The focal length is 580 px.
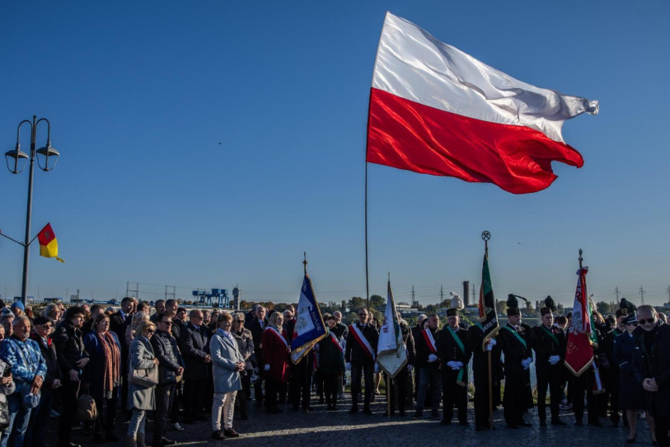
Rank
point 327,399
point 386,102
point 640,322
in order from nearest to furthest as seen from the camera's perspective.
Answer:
point 640,322, point 386,102, point 327,399

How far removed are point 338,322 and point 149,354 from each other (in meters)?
7.42

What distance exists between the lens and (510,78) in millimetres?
12022

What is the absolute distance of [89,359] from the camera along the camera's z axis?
9463 millimetres

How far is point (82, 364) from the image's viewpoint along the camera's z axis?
9.20 metres

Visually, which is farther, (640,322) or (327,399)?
(327,399)

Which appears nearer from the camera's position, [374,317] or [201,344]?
[201,344]

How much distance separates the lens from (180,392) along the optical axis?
13456 mm

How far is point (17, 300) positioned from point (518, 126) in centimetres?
1333

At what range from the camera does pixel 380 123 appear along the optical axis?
11.0 meters

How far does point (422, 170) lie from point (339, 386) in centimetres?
821

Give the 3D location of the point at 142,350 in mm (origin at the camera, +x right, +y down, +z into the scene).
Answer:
(-3025, 2006, 8983)

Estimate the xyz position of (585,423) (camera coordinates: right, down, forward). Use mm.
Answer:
(5293, 4225, 12184)

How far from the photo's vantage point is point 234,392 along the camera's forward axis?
10.5m

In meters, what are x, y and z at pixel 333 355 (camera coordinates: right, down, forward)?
(-0.04, 3.14, 13.69)

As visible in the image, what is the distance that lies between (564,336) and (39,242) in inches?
587

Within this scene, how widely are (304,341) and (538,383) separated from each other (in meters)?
5.14

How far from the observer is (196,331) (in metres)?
11.6

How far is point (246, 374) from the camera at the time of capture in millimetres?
13174

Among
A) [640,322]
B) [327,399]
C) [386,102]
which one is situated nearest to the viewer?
[640,322]

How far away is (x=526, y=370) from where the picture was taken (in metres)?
11.9

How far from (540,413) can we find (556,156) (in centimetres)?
533

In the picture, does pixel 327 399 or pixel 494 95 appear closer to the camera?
pixel 494 95
